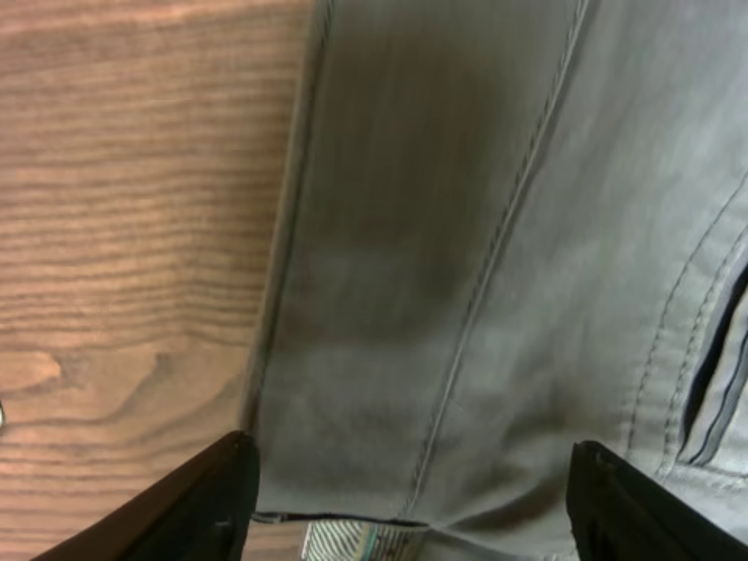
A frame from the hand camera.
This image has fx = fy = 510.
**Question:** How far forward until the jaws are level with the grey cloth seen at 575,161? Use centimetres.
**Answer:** 5.3

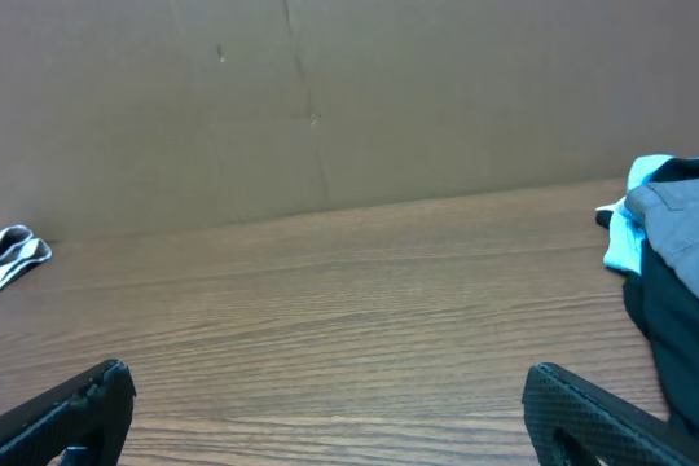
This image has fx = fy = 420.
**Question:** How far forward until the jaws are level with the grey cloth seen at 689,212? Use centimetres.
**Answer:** 27.5

